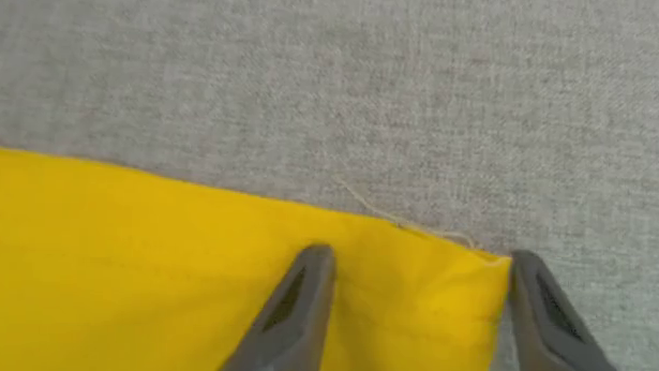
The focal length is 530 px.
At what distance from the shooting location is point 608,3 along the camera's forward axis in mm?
127

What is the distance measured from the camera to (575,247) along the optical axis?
0.114 metres

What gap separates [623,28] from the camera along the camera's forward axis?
12.6cm

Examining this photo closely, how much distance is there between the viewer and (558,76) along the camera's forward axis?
0.412 ft

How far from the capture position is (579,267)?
0.369 ft

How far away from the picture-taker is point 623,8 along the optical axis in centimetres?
12.7

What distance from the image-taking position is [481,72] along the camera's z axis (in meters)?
0.126

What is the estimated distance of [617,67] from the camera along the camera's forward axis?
0.125 m
